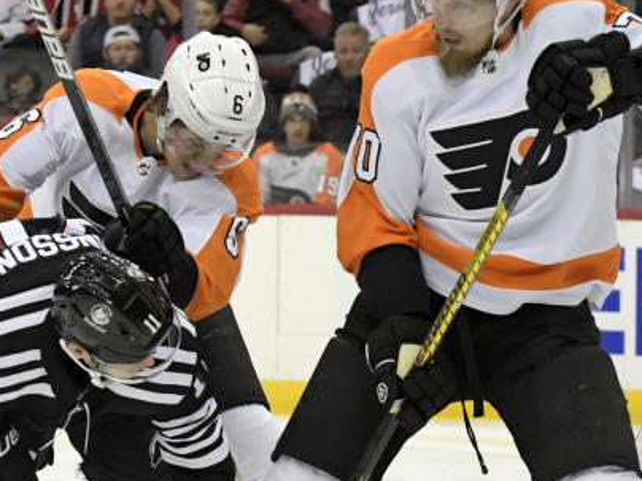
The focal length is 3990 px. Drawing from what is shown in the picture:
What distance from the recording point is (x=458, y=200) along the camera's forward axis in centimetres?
584

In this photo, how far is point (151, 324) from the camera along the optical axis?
5.39m

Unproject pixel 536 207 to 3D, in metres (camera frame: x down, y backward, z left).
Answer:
(-0.05, -5.75, -0.31)

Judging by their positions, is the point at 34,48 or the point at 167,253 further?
the point at 34,48

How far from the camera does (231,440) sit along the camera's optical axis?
23.2ft

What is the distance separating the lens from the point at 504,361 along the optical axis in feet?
19.2

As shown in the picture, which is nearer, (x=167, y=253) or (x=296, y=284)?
(x=167, y=253)

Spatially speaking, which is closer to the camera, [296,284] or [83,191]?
[83,191]

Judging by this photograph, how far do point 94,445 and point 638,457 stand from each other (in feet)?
2.95

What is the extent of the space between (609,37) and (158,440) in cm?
93

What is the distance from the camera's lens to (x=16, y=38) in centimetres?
1545

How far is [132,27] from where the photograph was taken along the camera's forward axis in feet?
50.7

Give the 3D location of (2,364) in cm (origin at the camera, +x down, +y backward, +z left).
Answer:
(17, -549, 44)

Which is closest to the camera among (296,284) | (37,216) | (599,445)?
(599,445)

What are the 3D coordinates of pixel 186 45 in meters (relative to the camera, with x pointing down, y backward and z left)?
(-0.31, -6.27, 0.21)

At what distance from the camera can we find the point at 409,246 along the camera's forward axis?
584 cm

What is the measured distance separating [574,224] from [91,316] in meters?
0.81

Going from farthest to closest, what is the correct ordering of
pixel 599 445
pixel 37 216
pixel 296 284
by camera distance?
pixel 296 284, pixel 37 216, pixel 599 445

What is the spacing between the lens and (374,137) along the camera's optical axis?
5.83 metres

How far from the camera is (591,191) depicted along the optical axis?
579 cm

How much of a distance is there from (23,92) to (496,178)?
9.68 m

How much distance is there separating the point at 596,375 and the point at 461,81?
0.47m

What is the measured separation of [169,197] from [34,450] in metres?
1.07
